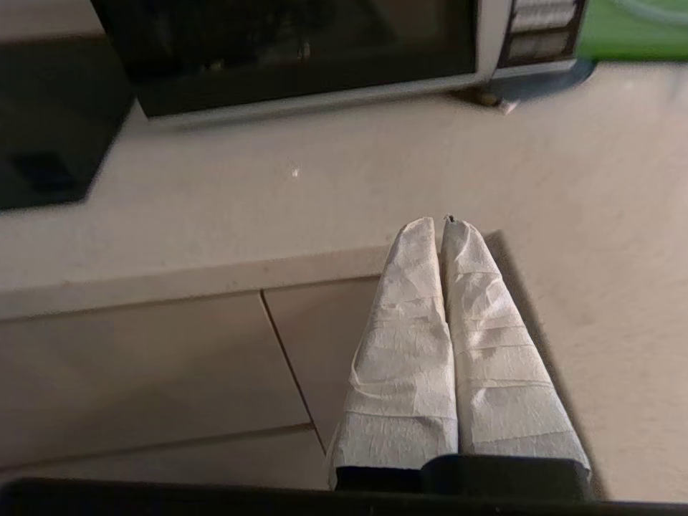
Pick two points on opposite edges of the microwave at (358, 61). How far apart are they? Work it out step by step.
Actual size ≈ 48.5 cm
Endpoints: (121, 61), (570, 61)
Size in pixels = 570 − 121 = 449 px
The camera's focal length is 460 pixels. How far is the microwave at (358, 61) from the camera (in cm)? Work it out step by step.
Depth = focal length × actual size / size in pixels = 460 × 48.5 / 449 = 49.7 cm
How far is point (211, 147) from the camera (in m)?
0.496
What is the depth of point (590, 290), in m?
0.354
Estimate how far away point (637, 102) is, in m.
0.510
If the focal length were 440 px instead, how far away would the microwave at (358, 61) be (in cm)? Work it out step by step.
Depth = focal length × actual size / size in pixels = 440 × 48.5 / 449 = 47.5 cm
